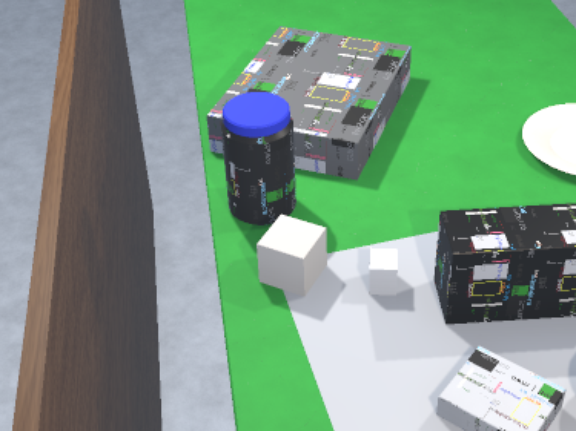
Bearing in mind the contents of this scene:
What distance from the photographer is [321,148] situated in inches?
42.31

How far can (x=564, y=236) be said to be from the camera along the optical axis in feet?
2.773

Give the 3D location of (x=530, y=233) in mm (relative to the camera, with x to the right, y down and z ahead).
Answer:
(235, 18, 851)

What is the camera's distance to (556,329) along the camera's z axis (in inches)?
34.79

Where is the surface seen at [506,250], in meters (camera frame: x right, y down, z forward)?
(0.207, 0.033, 0.834)

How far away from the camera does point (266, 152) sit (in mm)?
955

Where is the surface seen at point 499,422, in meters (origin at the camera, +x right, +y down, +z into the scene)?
(0.183, 0.179, 0.766)

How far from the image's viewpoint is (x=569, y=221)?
863mm

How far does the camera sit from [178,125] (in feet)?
9.164

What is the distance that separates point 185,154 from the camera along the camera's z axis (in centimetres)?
266.8

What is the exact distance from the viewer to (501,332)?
0.883 metres

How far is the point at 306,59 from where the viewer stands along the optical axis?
47.74 inches

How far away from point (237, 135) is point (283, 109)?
5.8cm
